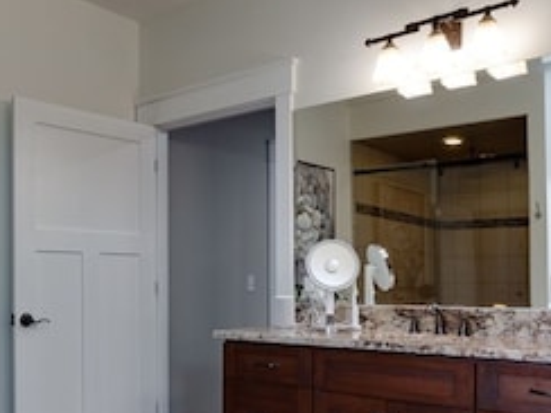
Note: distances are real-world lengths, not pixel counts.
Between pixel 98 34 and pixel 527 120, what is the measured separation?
7.77 ft

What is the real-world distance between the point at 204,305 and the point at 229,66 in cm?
163

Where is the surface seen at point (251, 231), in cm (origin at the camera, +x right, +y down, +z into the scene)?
(-19, 19, 480)

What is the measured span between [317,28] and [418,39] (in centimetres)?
54

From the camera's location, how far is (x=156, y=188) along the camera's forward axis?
3.90m

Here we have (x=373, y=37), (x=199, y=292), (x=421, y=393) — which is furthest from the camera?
(x=199, y=292)

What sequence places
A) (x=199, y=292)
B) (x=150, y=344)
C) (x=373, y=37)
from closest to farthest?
1. (x=373, y=37)
2. (x=150, y=344)
3. (x=199, y=292)

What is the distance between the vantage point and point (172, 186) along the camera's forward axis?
13.9 feet

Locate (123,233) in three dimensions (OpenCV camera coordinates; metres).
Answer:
(-0.86, 0.16, 3.64)

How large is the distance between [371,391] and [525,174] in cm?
106

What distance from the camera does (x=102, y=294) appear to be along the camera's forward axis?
3.49 metres

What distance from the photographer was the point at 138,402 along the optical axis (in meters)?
3.60

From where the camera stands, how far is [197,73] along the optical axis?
12.4 ft

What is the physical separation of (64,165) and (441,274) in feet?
6.34

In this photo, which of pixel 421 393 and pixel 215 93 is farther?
pixel 215 93

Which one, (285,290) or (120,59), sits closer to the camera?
(285,290)

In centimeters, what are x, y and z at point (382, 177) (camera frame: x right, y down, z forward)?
(47, -12, 309)

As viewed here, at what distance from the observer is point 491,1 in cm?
288

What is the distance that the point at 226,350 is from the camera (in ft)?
9.21

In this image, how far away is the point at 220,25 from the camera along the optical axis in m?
3.73

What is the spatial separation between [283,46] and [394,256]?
1.22 meters

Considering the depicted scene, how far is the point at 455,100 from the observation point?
290 centimetres

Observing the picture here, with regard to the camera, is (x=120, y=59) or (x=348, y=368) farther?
(x=120, y=59)
